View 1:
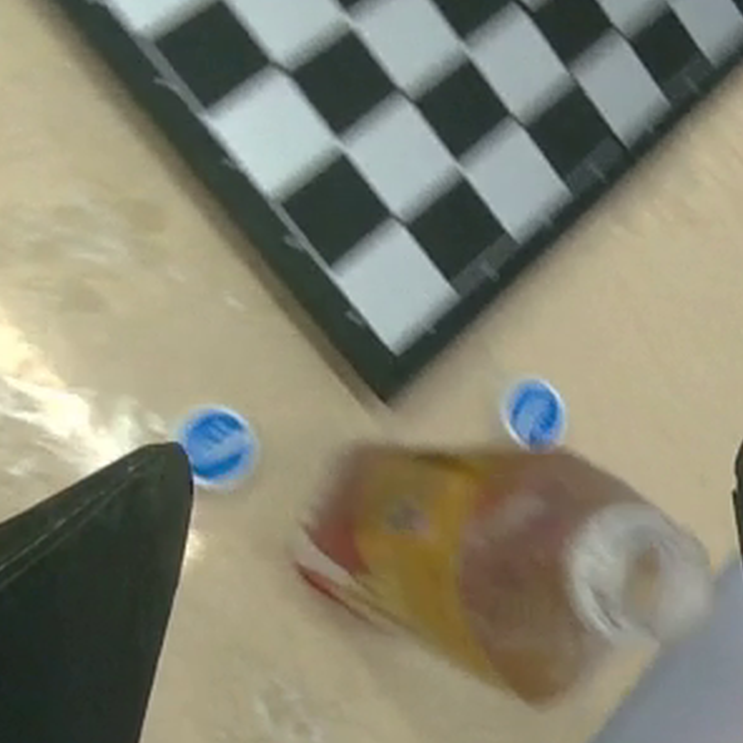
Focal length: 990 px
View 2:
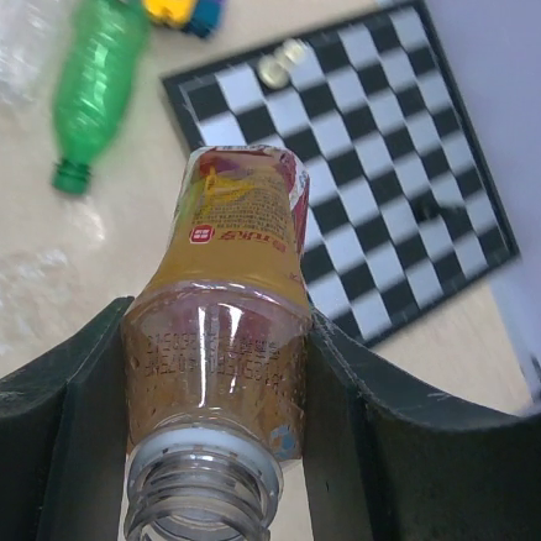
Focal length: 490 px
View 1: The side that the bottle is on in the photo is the right.
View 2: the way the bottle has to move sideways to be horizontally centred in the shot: right.
